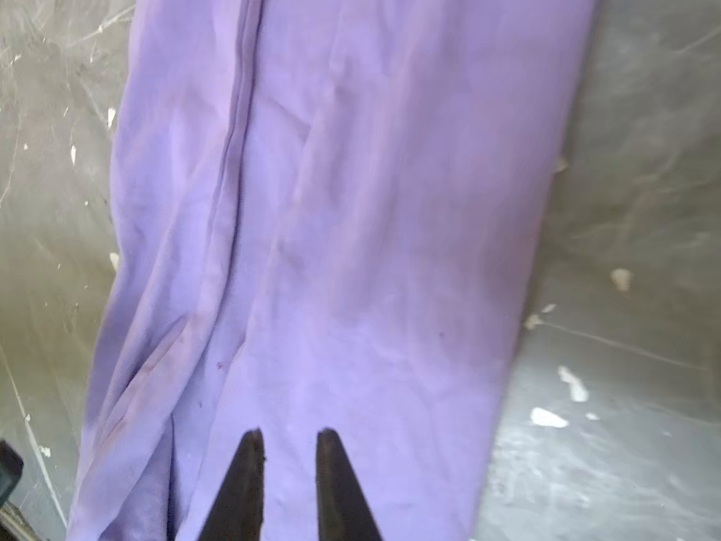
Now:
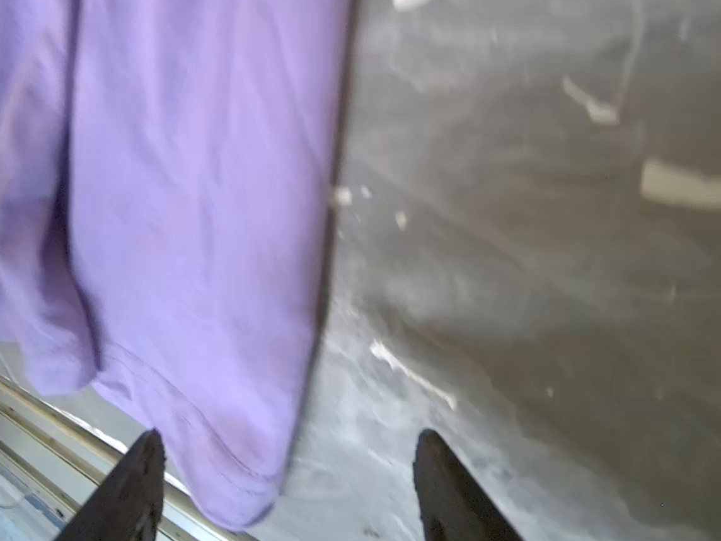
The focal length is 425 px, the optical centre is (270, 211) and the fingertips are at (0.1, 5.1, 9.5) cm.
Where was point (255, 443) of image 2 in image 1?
out of view
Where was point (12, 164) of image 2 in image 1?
[133, 429]
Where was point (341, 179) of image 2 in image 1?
[476, 534]
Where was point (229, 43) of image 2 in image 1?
[385, 402]
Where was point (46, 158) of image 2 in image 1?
[163, 422]
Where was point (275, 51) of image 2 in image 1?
[430, 425]
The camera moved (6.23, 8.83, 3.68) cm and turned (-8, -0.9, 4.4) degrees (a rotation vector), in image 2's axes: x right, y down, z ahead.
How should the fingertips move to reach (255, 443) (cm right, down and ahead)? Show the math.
In image 1: out of view, so can't triangulate
Estimated depth ≈ 15.4 cm
Right of the camera ≈ -0.6 cm
Down from the camera ≈ 7.8 cm
From the fingertips = (right, down, depth) - fingertips = (-0.6, 7.8, 15.4) - (0.1, 5.1, 9.5) = (-0.7, 2.7, 5.9) cm
Would closing now pinch that exact spot? no
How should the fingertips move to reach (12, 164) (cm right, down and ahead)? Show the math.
In image 1: (133, 429)
Lens distortion: small, but non-square pixels can throw off triangulation
Estimated depth ≈ 18.4 cm
Right of the camera = (x - centre x) × depth / focal length = (12 - 270) × 18.4 / 425 = -11.2 cm
Down from the camera = (y - centre y) × depth / focal length = (164 - 211) × 18.4 / 425 = -2.0 cm
From the fingertips = (right, down, depth) - fingertips = (-11.2, -2.0, 18.4) - (0.1, 5.1, 9.5) = (-11.3, -7.1, 8.9) cm
Would closing now pinch that exact spot? no
